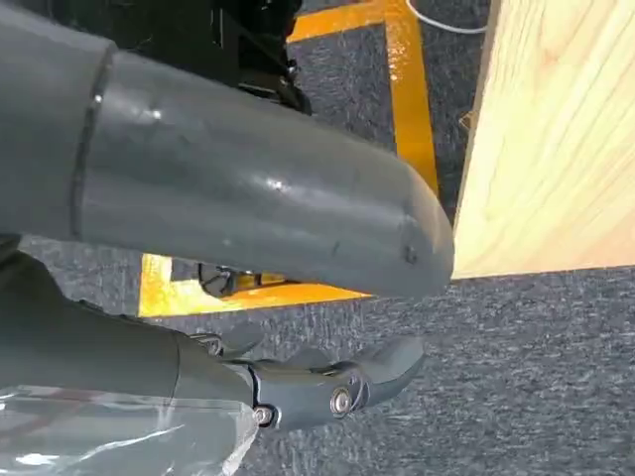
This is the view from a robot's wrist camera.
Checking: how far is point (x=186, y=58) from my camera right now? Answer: Approx. 249 millimetres
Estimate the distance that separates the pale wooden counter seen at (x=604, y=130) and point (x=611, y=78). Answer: Approx. 57 millimetres
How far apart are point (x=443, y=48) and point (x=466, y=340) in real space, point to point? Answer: Approx. 531 millimetres
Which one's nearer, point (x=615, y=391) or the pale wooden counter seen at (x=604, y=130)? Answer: The pale wooden counter seen at (x=604, y=130)
